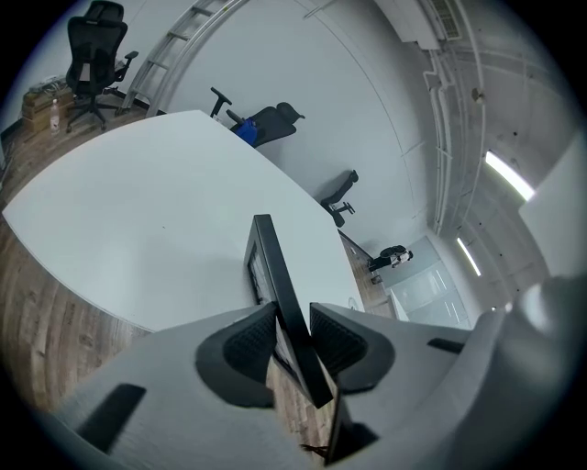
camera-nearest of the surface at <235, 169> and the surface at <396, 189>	the surface at <235, 169>
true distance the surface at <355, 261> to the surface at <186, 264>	384.6 cm
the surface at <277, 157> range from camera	195.9 cm
